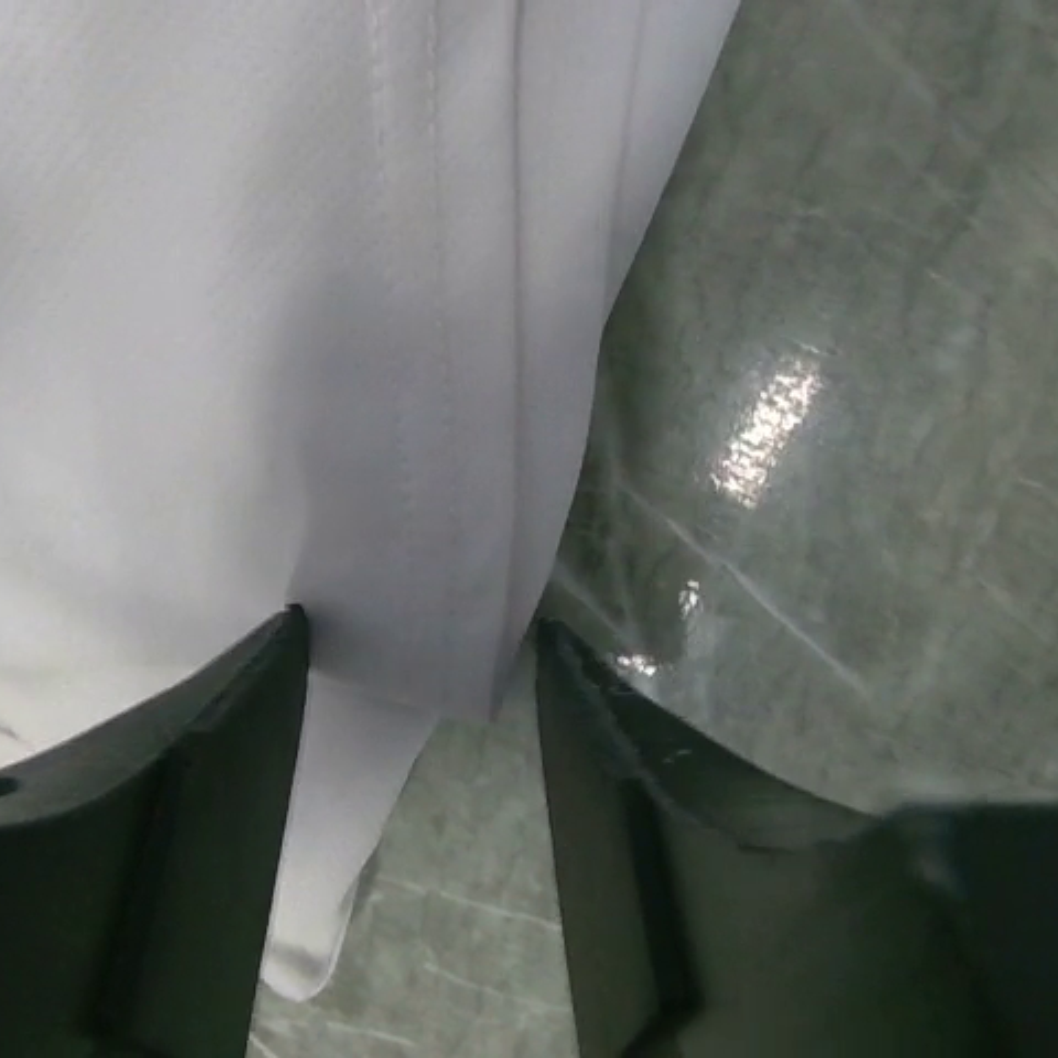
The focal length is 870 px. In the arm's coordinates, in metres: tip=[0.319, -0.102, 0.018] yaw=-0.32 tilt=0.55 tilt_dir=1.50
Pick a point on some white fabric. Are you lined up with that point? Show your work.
White fabric: pixel (177, 318)
Going straight down, the gripper lands at: (421, 636)
Error right in the picture ≈ -0.035 m
Error up in the picture ≈ 0.054 m
Picture right, in the arm's axes = (cos(yaw), sin(yaw)) = (cos(-0.32), sin(-0.32)) = (0.949, -0.315)
Picture up, in the arm's axes = (-sin(yaw), cos(yaw)) = (0.315, 0.949)
Move = error right × picture right + error up × picture up = -0.035 × (0.949, -0.315) + 0.054 × (0.315, 0.949) = (-0.016, 0.062) m
Goal = tip + move = (0.319, -0.102) + (-0.016, 0.062) = (0.303, -0.040) m
Distance to move = √((-0.016)² + 0.062²) = 0.064 m
Lined up (within 0.02 m)? 0.064 ≥ 0.02, so no
